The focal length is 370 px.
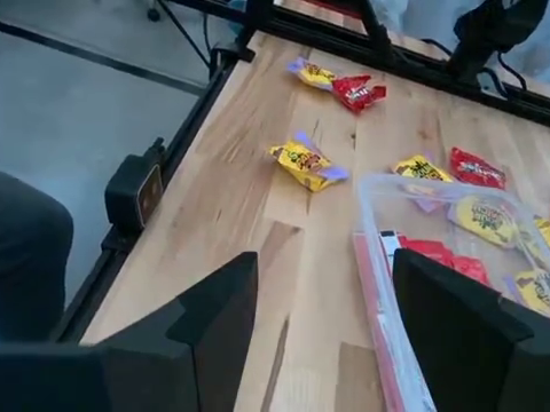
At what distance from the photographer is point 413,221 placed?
400mm

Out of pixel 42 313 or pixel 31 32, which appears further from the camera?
pixel 31 32

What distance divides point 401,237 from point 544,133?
435 millimetres

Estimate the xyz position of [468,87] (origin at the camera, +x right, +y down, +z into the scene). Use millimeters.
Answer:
(329, -202, 614)

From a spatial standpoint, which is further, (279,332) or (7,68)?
(7,68)

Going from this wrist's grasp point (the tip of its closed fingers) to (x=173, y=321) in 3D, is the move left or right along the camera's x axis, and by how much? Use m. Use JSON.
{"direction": "left", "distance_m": 0.034}

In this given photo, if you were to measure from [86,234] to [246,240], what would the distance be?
3.384ft

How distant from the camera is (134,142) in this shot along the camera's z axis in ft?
4.923

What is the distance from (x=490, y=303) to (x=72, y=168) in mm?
1499

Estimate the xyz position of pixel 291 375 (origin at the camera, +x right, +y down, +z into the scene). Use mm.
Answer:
(12, 125, 273)

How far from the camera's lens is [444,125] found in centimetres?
55.1

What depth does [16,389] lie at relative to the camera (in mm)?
35

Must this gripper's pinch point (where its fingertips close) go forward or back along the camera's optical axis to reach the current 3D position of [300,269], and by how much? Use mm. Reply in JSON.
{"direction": "forward", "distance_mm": 226}

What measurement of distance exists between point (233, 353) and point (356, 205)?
0.339m

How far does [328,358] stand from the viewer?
11.30 inches

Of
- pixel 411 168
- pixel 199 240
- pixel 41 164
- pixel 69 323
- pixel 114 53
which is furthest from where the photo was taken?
pixel 114 53

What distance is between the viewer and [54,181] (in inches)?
51.46

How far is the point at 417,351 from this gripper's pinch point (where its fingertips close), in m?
0.032

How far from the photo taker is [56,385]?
35mm

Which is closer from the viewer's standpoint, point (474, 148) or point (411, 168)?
point (411, 168)

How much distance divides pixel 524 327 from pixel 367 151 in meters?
0.423

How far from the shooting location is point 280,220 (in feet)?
1.199

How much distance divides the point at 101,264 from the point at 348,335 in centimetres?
20.5

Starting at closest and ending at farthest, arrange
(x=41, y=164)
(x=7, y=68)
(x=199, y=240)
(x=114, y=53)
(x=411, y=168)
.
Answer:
(x=199, y=240)
(x=411, y=168)
(x=41, y=164)
(x=7, y=68)
(x=114, y=53)

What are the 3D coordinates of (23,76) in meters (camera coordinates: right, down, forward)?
(-1.057, -0.548, 1.615)

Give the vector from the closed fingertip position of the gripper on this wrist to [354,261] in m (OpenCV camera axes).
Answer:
(0.060, 0.035, 0.244)

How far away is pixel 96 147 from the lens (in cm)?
144.6
